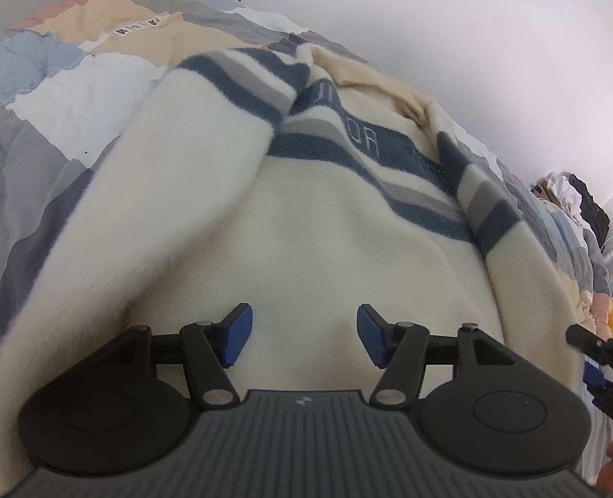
**Question:** Which one is more distant from the lens: pixel (471, 411) or pixel (127, 283)? Answer in a sentence.
**Answer:** For pixel (471, 411) versus pixel (127, 283), the deeper object is pixel (127, 283).

**Question:** Which one is more distant from the lens: pixel (328, 62) or pixel (337, 20)? Answer in a sentence.
**Answer:** For pixel (328, 62) versus pixel (337, 20), the deeper object is pixel (337, 20).

**Question:** Which one is more distant from the lens: pixel (520, 190) or pixel (453, 422)? Answer in a sentence.
**Answer:** For pixel (520, 190) versus pixel (453, 422), the deeper object is pixel (520, 190).

**Question:** From the camera, how far is pixel (259, 245) in cm? Answer in a sentence.
**Answer:** By my estimate, pixel (259, 245) is 19.7 centimetres from the camera.

**Question:** what's the real distance pixel (127, 283) to pixel (471, 411)
Answer in cm. Answer in a sentence.
**Answer:** The direct distance between pixel (127, 283) and pixel (471, 411) works out to 13.9 centimetres.

**Question:** dist pixel (328, 62) to pixel (337, 20) in cm? Answer in a sentence.
**Answer:** The estimated distance from pixel (337, 20) to pixel (328, 62) is 77.1 centimetres.

